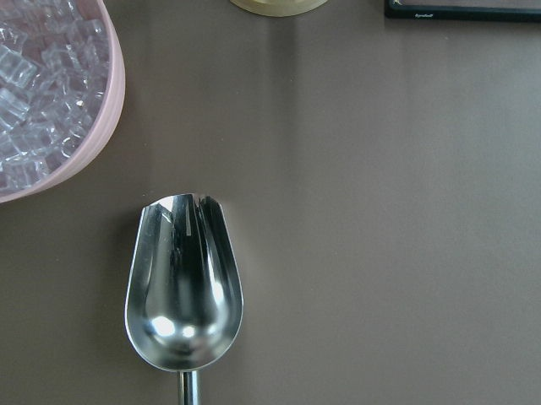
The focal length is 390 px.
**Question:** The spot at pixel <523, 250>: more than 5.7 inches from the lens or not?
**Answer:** Yes

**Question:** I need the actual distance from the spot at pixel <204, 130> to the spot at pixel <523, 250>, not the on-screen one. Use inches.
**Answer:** Roughly 12.1 inches

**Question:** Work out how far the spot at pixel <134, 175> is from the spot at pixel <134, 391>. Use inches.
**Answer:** Roughly 7.8 inches

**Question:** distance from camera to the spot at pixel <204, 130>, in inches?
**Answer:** Roughly 14.1 inches

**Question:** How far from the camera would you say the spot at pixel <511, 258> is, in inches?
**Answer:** Roughly 13.8 inches

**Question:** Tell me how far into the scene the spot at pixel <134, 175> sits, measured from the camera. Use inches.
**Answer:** Roughly 14.1 inches

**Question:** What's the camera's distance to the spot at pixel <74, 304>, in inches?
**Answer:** Roughly 14.0 inches

